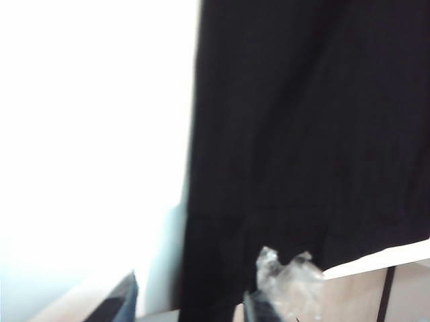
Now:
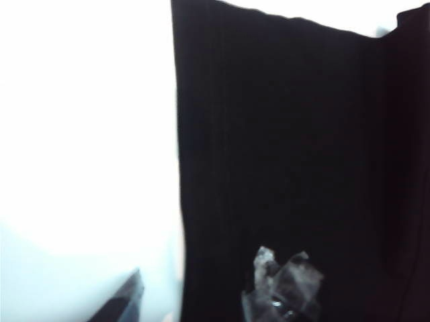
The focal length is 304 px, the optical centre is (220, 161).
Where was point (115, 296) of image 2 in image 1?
on the gripper
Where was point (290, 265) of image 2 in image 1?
moved
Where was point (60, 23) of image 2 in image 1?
out of view
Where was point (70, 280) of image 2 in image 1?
out of view
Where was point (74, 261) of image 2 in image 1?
out of view
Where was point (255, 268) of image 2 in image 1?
moved
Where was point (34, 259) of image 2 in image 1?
out of view
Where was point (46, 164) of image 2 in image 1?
out of view
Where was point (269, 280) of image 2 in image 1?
moved
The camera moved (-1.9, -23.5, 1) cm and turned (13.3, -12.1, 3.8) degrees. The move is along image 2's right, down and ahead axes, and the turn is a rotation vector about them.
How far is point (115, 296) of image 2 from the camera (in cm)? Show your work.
Match in image 1: it moves with the camera, so can't triangulate
Depth ~ 8.2 cm
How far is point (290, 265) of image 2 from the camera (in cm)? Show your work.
Match in image 1: it moved, so can't triangulate
Depth ~ 14.6 cm
